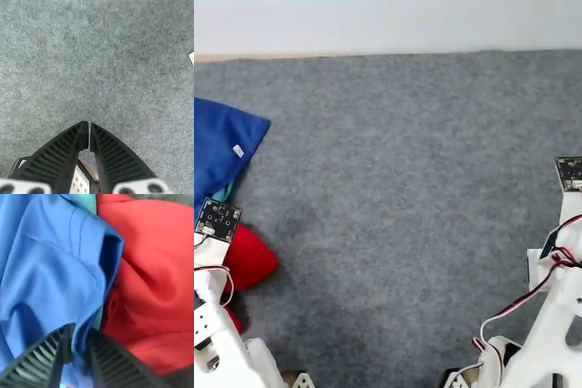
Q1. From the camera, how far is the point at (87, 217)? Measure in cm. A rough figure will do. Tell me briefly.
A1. Close to 10 centimeters.

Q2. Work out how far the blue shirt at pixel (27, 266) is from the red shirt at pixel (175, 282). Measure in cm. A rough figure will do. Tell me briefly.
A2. It comes to 7 centimeters.

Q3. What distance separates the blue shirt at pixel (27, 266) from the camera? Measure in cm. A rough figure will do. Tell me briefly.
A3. Around 12 centimeters.

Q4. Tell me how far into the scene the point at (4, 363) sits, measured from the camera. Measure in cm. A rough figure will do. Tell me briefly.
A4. Depth: 12 centimeters.

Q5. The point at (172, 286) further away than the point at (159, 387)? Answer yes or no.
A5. yes

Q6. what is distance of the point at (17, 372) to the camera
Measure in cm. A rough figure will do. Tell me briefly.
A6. Approximately 9 centimeters.

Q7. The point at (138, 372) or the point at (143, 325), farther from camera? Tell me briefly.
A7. The point at (143, 325), by depth.

